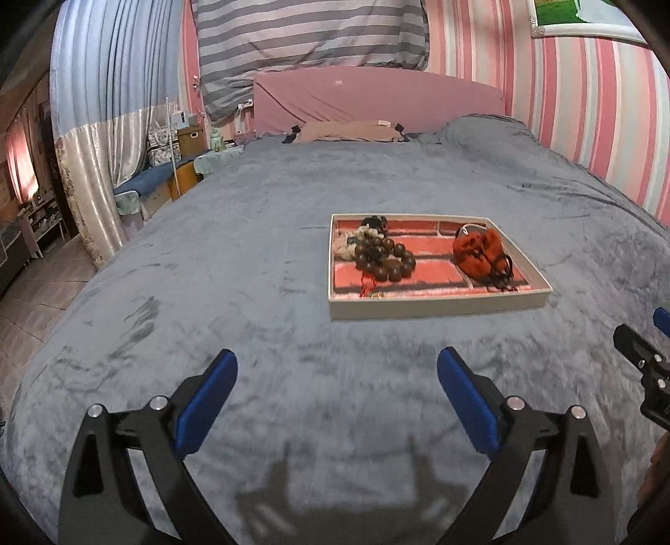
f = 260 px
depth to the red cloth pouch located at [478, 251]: 353 mm
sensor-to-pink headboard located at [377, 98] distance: 1524 mm
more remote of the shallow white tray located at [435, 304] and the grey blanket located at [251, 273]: the grey blanket
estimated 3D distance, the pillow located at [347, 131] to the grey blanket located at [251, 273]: 1473 mm
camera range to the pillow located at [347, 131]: 1504 mm
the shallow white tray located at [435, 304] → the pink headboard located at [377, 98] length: 1805 mm
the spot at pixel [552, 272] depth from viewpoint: 366 mm
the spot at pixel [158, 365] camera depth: 244 mm
